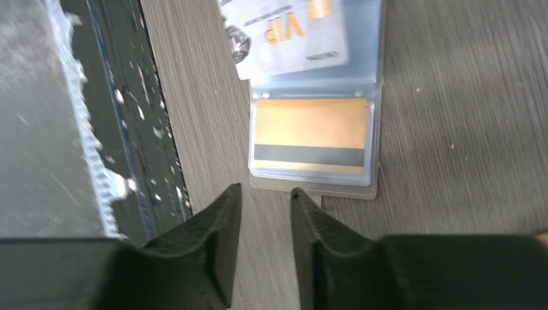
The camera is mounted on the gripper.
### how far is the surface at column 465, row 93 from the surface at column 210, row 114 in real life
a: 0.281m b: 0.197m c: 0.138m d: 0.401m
b

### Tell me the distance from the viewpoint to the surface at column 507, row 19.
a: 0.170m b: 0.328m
a

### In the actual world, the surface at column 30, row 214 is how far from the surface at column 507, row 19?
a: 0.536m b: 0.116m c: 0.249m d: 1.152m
a

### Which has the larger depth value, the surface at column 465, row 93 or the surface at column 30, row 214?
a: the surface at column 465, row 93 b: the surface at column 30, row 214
b

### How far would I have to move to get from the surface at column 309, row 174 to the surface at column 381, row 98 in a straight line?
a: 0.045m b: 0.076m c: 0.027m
b

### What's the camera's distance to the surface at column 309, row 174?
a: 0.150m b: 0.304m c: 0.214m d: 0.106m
c

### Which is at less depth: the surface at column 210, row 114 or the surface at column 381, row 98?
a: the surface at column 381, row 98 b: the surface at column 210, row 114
a

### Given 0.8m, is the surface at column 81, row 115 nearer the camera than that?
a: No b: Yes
b

